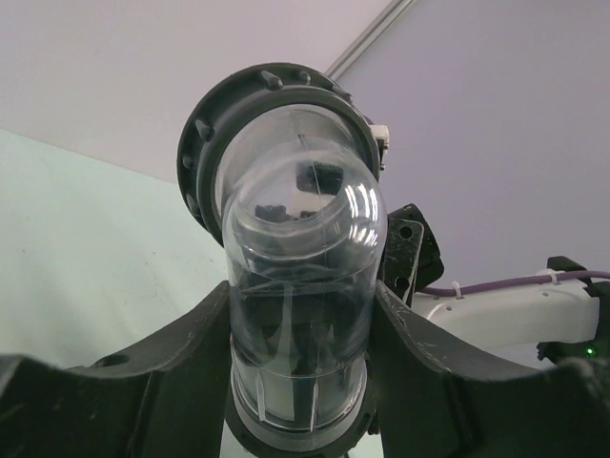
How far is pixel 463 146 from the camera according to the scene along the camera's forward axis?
0.756 metres

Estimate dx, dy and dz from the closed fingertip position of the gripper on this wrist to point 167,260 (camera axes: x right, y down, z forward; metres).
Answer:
(-0.209, 0.023, 0.400)

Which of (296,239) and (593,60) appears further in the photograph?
(593,60)

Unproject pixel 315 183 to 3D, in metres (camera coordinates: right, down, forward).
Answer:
(0.001, -0.012, 0.094)

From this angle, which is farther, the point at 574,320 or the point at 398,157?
the point at 398,157

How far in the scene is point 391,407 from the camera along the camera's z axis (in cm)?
9.3

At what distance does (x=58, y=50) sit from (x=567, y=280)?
638mm

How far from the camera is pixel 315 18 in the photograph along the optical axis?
0.710 m

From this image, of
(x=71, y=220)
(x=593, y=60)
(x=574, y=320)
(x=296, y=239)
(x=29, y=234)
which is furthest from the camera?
(x=593, y=60)

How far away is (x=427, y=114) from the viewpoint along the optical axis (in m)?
0.793

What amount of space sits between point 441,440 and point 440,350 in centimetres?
1.8

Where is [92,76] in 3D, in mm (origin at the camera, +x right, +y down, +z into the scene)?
(-309, -221, 525)

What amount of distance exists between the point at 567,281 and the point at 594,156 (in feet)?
1.420

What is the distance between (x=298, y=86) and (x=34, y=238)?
15.70 inches

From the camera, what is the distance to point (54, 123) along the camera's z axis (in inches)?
21.21

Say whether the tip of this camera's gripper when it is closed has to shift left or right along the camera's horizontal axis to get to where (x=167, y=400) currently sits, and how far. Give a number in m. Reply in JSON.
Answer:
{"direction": "left", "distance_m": 0.021}

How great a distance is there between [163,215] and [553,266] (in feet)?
1.834

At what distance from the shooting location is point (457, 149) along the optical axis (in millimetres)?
763

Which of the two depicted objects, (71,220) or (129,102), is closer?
(71,220)

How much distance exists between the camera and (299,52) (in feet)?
2.488

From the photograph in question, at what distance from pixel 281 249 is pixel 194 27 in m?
0.595

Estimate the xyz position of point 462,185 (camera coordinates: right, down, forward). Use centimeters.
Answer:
(30.9, -9.5, 75.8)

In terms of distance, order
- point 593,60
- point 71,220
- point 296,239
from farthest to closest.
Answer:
point 593,60 → point 71,220 → point 296,239

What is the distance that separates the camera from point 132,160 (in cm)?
67.6

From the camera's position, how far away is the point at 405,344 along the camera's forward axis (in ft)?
0.273

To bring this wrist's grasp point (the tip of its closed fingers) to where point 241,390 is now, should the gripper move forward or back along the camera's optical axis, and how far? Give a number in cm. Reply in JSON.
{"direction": "back", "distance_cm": 2.5}

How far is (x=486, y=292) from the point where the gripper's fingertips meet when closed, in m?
0.249
